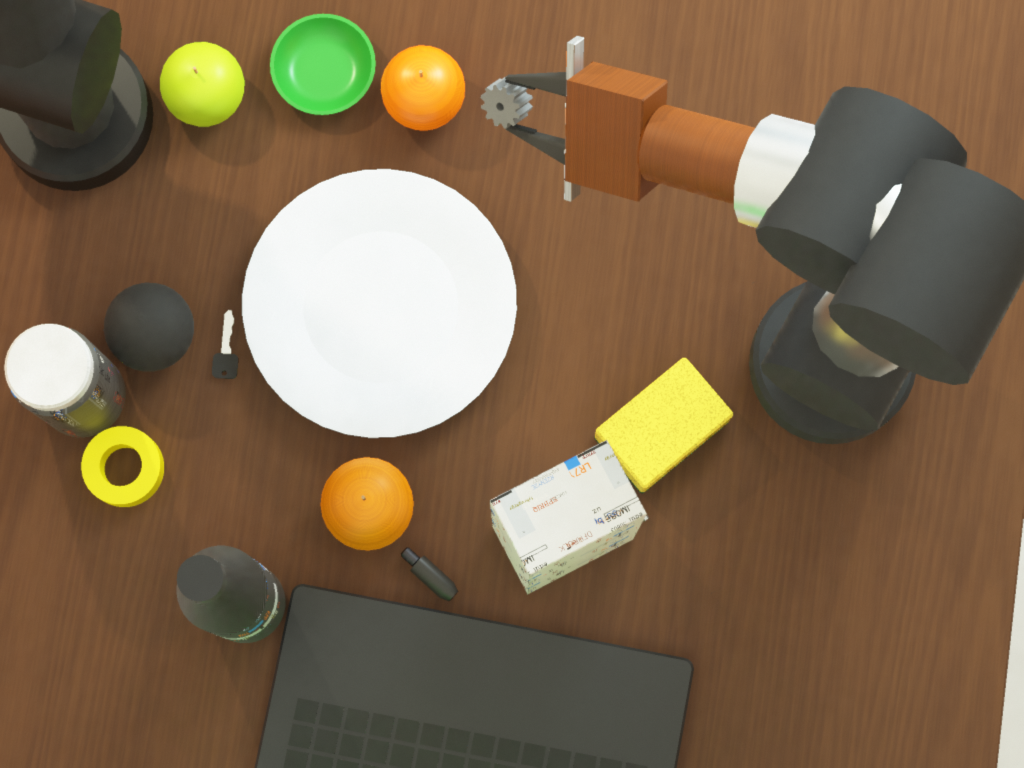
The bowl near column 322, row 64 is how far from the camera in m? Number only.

1.65

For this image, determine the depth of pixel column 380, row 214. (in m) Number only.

1.62

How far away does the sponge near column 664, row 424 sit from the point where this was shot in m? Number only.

1.57

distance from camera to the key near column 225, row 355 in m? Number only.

1.61

